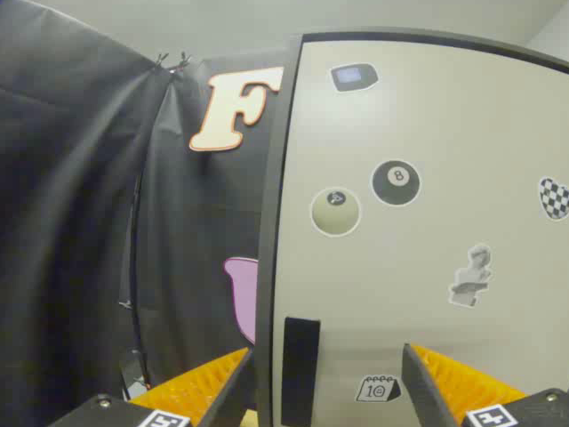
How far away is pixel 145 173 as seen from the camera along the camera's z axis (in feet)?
2.906

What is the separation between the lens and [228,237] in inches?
31.08

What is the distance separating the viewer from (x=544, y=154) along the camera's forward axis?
20.1cm

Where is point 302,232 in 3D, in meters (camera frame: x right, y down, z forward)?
(0.016, 0.019, 0.254)

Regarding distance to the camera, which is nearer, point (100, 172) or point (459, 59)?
point (459, 59)

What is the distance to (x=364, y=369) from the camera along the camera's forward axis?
0.214m

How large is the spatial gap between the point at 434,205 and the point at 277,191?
0.140 metres

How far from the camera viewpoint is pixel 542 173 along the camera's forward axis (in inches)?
7.85

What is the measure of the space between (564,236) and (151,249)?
0.947 m

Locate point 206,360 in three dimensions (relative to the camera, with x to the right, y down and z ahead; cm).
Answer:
(-24.8, 48.3, 73.8)

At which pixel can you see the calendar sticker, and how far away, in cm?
(379,388), 20.6 cm

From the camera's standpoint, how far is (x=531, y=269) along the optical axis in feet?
0.615

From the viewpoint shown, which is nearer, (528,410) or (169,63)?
(528,410)

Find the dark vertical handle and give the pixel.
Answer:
(300, 383)

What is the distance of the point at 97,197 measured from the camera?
74.5cm

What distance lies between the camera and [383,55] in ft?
0.895

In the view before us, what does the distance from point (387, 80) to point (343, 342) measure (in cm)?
29.8

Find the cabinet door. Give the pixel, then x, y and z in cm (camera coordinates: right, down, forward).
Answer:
(442, 261), at (13.1, 4.4, 21.5)

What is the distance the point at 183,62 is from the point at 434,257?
1281mm

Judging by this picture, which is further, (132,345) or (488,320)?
(132,345)
